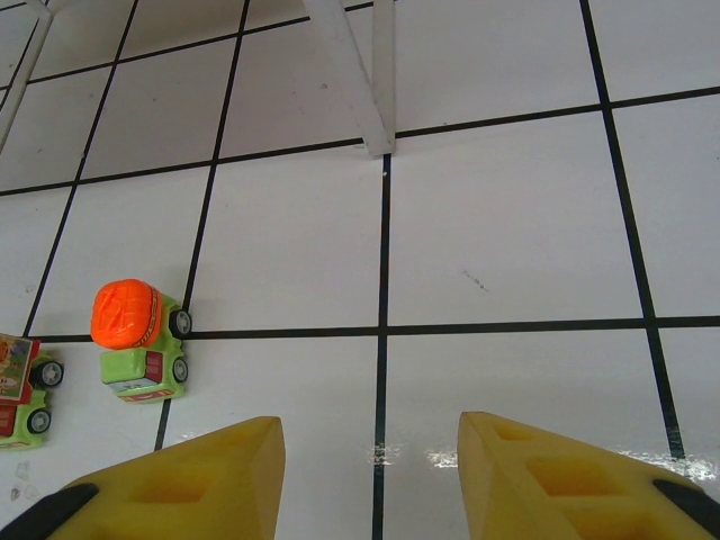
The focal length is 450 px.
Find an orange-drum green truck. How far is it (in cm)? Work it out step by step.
Location: (141, 339)
Edge pixels: (134, 400), (145, 283)
Size in pixels = √((145 - 134)² + (400 - 283)²) = 118 px
Real size ≈ 5.2 cm
Distance from the camera = focal length · real size / size in pixels = 450 · 5.2 / 118 = 19.8 cm
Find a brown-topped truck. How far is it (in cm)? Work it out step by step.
Location: (19, 388)
Edge pixels: (32, 340), (32, 447)
Size in pixels = 447 - 340 = 107 px
Real size ≈ 4.9 cm
Distance from the camera = focal length · real size / size in pixels = 450 · 4.9 / 107 = 20.6 cm
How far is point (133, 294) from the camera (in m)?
0.185
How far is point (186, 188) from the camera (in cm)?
24.9
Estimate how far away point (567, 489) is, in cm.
7.1
